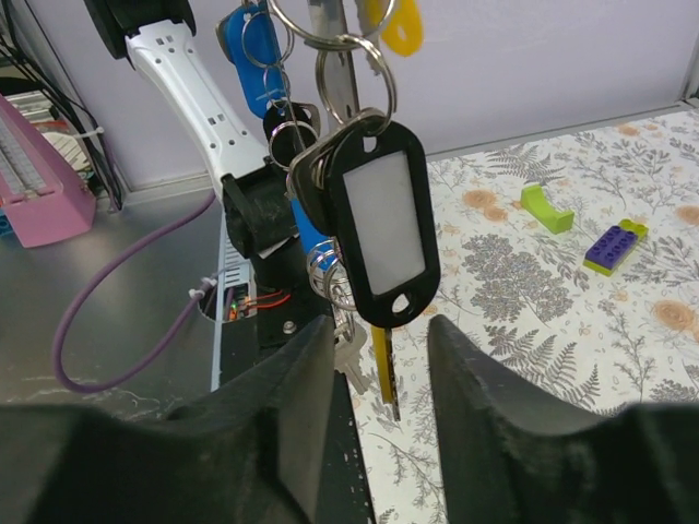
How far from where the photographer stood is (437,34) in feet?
2.338

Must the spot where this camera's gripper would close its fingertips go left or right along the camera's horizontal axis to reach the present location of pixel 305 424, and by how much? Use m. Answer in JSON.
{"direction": "left", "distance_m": 0.019}

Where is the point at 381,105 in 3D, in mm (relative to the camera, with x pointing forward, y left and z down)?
(770, -54, -256)

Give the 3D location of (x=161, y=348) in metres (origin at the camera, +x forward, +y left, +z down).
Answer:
(0.515, 0.199, 0.092)

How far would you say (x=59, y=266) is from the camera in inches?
26.21

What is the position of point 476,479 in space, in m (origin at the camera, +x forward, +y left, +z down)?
(0.070, -0.020, 0.033)

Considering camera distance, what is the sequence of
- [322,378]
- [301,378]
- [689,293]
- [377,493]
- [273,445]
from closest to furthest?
[273,445] → [301,378] → [322,378] → [377,493] → [689,293]

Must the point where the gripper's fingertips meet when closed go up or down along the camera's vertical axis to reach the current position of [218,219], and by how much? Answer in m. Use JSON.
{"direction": "up", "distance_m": 0.081}

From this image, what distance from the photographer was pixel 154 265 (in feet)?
2.088

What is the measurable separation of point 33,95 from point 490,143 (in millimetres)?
1044

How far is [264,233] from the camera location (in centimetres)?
46.1

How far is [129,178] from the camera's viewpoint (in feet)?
2.583

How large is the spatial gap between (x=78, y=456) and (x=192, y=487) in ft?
0.068

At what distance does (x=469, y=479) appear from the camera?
0.078 m

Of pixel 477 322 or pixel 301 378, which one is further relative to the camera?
pixel 477 322

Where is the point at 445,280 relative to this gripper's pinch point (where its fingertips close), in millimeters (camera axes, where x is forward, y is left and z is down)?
(389, -101, 1)

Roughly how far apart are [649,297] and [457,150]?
387 mm

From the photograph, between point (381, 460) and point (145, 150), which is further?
point (145, 150)

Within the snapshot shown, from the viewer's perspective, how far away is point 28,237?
0.700m

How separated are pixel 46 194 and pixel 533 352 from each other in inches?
26.30

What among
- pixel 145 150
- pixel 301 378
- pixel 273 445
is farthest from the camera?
pixel 145 150

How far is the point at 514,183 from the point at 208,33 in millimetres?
477

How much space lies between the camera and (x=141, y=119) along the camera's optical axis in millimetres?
731

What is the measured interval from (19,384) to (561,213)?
0.639 metres

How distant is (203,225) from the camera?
691 millimetres

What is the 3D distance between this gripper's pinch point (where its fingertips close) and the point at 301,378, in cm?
5.7

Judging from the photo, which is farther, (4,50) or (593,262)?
(4,50)
